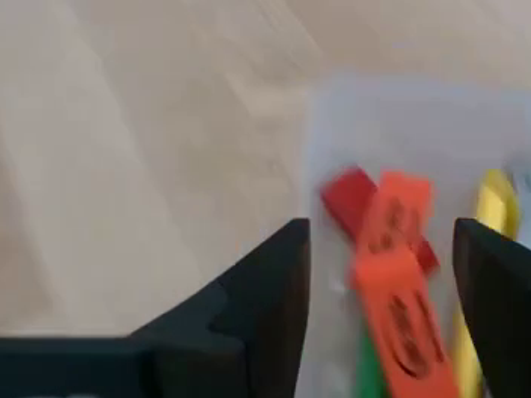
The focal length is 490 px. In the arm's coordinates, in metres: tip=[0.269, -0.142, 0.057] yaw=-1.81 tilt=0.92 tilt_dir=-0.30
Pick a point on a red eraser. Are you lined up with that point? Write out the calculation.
Red eraser: pixel (347, 198)
Spot straight below the gripper: (355, 298)
Gap right in the image ≈ -0.001 m
Gap up in the image ≈ 0.041 m
Image right, in the arm's axes = (cos(yaw), sin(yaw)) = (cos(-1.81), sin(-1.81)) = (-0.237, -0.972)
Image up, in the arm's axes = (-sin(yaw), cos(yaw)) = (0.972, -0.237)
Move = gap right × image right + gap up × image up = -0.001 × (-0.237, -0.972) + 0.041 × (0.972, -0.237) = (0.040, -0.009) m
Target = tip + move = (0.269, -0.142) + (0.040, -0.009) = (0.309, -0.151) m
Length of the move = √(0.040² + (-0.009)²) = 0.041 m
Lined up (within 0.02 m)? 0.041 ≥ 0.02, so no
